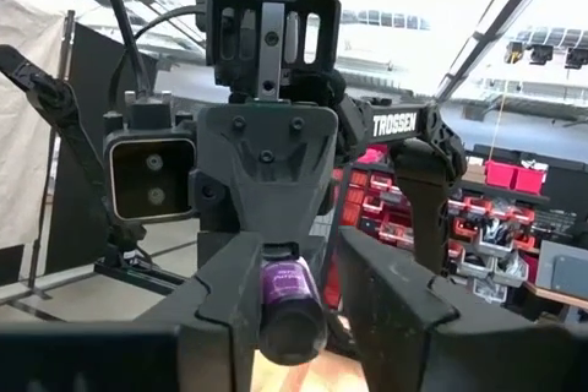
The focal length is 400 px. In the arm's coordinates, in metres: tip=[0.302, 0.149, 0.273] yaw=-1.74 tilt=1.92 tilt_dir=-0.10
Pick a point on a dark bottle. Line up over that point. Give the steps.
Dark bottle: at (293, 326)
Spot straight below the gripper: (292, 277)
Error right in the picture ~ 0.001 m
Error up in the picture ~ -0.008 m
Picture right, in the arm's axes = (cos(yaw), sin(yaw)) = (cos(-1.74), sin(-1.74)) = (-0.168, -0.986)
Picture up, in the arm's axes = (-sin(yaw), cos(yaw)) = (0.986, -0.168)
Move = error right * picture right + error up * picture up = 0.001 * (-0.168, -0.986) + (-0.008) * (0.986, -0.168) = (-0.008, 0.000) m
Target = tip + move = (0.302, 0.149) + (-0.008, 0.000) = (0.294, 0.149) m
Length of the move = sqrt((-0.008)**2 + 0.000**2) = 0.008 m
Lined up already (within 0.02 m)? 0.008 < 0.02, so yes
